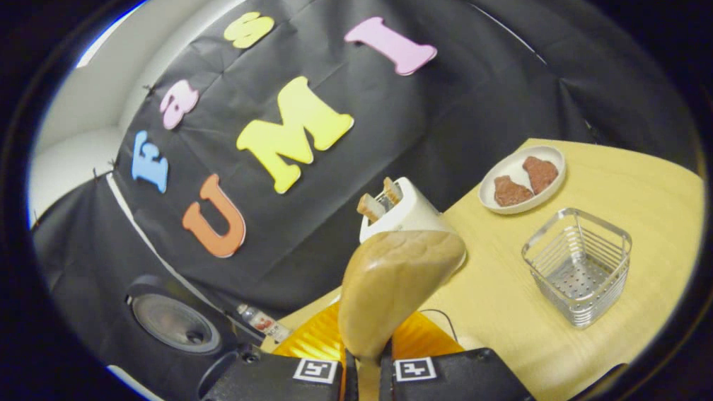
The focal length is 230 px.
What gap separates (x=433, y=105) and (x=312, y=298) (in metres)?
0.847

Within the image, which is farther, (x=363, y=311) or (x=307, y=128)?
(x=307, y=128)

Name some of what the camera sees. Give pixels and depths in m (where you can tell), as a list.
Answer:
- chopstick holder (578,265)
- wooden spoon (392,284): 0.069 m

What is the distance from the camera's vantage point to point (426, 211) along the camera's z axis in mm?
346

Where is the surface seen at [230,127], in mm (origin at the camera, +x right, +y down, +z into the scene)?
(-464, -308, 703)

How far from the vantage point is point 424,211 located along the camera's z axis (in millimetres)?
342

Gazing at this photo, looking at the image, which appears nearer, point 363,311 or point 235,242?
point 363,311

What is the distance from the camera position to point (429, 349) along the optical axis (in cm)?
7.7

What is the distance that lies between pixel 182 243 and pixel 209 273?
0.181m

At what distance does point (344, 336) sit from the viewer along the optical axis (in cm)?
8.2

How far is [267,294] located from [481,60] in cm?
120.5

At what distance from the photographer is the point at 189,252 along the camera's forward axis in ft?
2.358

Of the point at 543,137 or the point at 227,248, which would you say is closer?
the point at 543,137

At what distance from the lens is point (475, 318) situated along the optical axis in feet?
0.786

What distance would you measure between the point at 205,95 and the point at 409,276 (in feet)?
3.356

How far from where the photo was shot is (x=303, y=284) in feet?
2.485

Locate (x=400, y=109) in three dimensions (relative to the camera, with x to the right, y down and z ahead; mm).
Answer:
(126, -301, 598)

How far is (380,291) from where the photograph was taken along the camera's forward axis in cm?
7.0
